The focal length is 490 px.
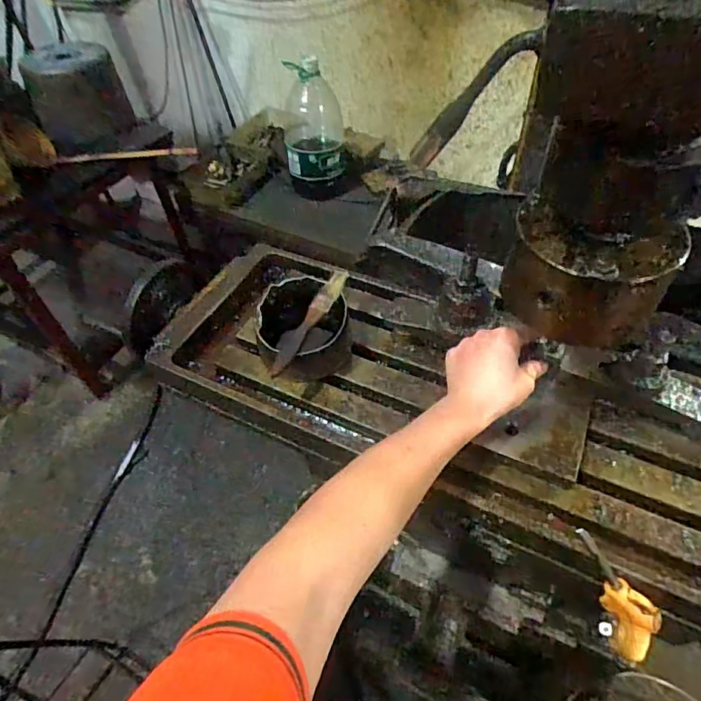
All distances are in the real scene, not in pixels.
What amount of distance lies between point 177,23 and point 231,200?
33.88 inches

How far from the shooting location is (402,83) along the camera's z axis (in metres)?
1.57

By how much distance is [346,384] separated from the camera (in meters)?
0.54

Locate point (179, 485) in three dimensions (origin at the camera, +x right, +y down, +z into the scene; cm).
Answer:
(-48.3, 38.1, 137.3)

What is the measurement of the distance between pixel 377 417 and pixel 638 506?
0.836 ft

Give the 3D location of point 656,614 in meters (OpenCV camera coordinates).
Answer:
(0.252, 0.217, 0.400)

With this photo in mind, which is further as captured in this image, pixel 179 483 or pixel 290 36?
pixel 290 36

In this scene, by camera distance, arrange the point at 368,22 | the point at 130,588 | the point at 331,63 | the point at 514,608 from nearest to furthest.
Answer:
the point at 514,608 → the point at 130,588 → the point at 368,22 → the point at 331,63

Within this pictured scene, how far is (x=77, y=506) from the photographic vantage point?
1.36 m

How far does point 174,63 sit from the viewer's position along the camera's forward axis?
1.96 meters

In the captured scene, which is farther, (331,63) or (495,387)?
(331,63)

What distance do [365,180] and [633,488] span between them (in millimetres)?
1279

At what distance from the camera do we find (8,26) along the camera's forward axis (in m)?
1.58

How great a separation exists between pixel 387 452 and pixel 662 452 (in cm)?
29.8

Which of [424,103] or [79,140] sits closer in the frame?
[79,140]

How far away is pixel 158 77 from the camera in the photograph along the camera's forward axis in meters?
1.96

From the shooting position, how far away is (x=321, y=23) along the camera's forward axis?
1688 millimetres

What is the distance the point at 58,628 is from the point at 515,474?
121.7 cm

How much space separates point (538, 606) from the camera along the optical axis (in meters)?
0.53

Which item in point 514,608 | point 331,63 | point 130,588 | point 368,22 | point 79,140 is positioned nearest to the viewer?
point 514,608

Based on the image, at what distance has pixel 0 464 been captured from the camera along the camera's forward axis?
58.64 inches

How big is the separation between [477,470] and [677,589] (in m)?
0.18

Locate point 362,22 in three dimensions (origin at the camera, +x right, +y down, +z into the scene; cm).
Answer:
(3.8, -105.5, 156.5)
